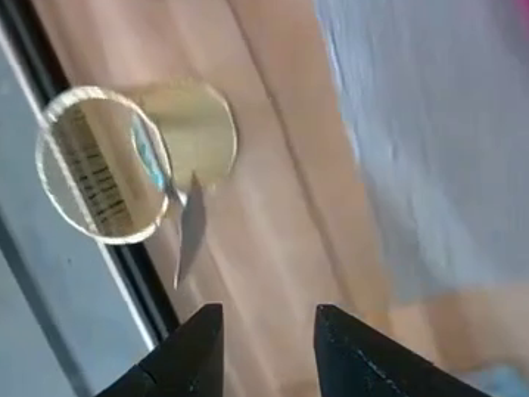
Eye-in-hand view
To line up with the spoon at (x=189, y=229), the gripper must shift left.
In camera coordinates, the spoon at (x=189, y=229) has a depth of 360 mm.
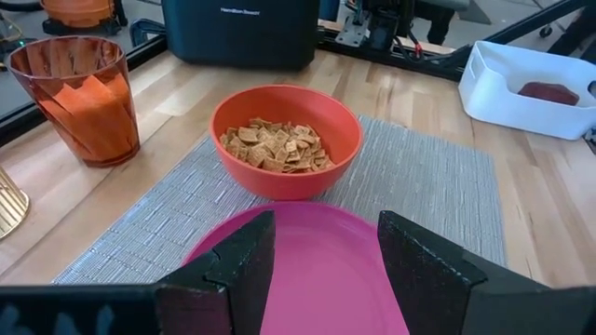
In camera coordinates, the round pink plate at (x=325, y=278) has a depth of 259 mm.
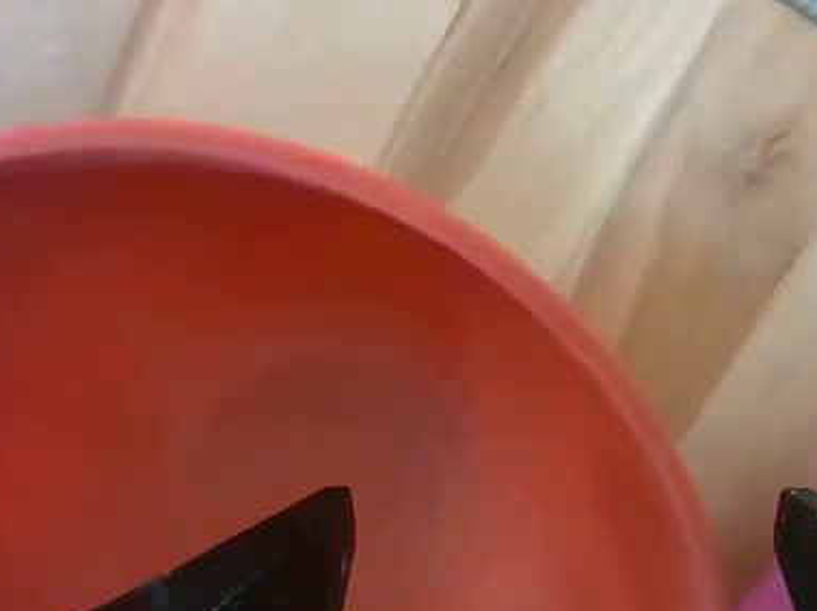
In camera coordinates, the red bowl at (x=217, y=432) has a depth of 151 mm.
